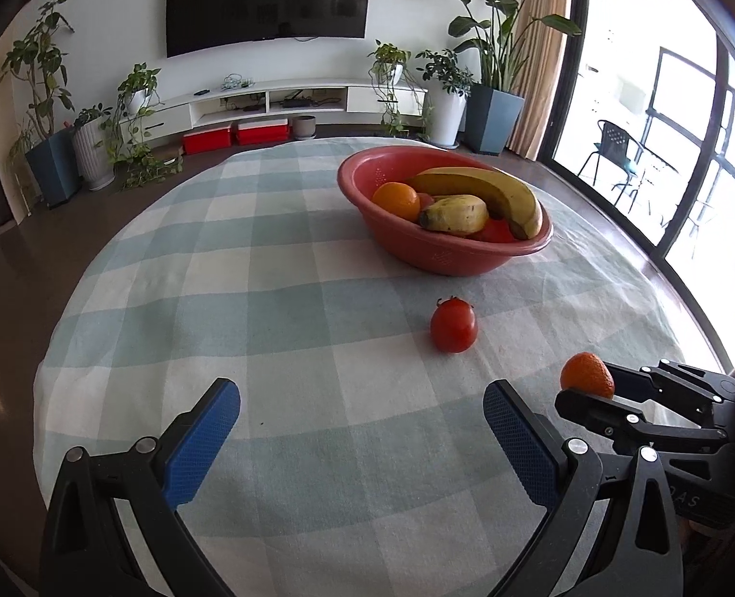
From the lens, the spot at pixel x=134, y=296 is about 186 millimeters away.
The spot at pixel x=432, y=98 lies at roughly 1683 millimeters from the camera.
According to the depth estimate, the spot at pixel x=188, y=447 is 67 millimeters from the camera.
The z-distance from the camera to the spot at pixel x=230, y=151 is 1619 millimeters.
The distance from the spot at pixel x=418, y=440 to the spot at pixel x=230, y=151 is 2015 millimeters.
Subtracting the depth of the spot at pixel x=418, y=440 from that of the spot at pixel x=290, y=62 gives 1365 millimeters.
